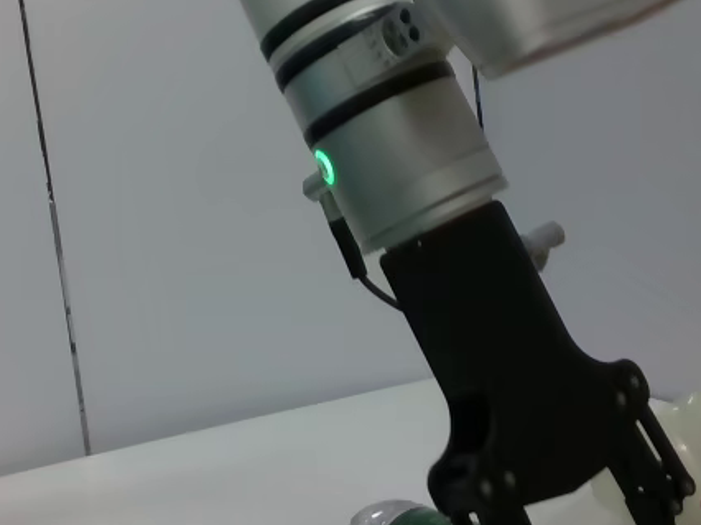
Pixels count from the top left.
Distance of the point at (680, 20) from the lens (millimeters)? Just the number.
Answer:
716
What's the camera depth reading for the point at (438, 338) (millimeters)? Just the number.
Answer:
355
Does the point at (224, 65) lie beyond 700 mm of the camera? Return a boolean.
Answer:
true
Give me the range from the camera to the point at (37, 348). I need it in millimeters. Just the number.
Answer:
834
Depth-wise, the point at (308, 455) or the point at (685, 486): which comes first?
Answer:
point at (685, 486)
